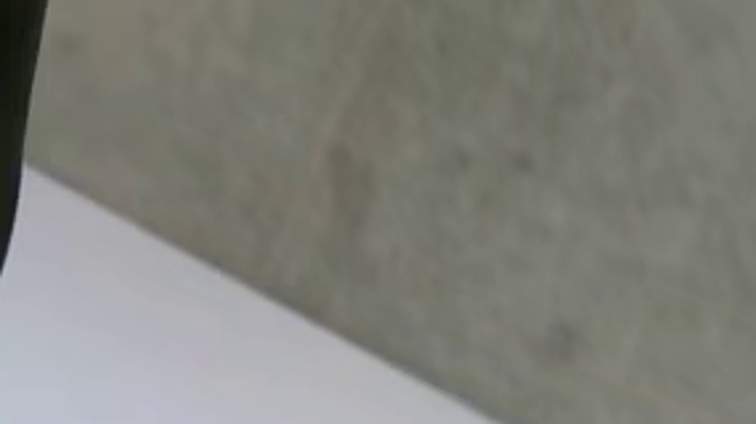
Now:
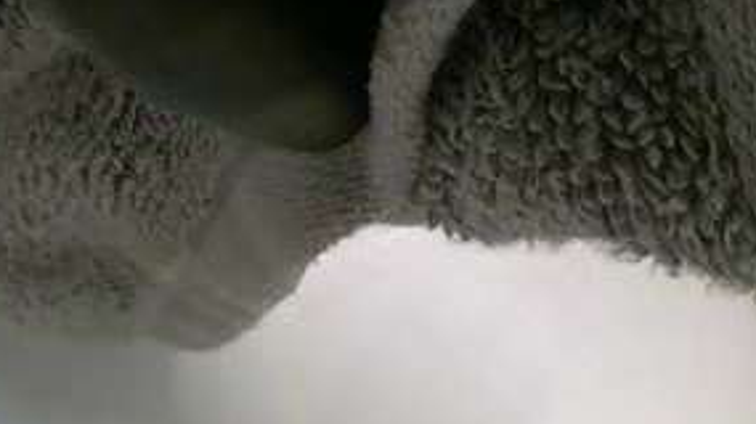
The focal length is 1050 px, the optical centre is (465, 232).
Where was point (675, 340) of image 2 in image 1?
out of view
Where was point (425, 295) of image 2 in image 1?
out of view
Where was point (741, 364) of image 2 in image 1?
out of view
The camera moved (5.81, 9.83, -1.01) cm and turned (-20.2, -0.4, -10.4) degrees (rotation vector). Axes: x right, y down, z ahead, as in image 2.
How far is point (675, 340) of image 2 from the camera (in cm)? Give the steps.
Match in image 1: out of view, so can't triangulate
Depth ≈ 49.8 cm
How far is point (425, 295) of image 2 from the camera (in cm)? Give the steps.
Match in image 1: out of view, so can't triangulate
Depth ≈ 40.3 cm
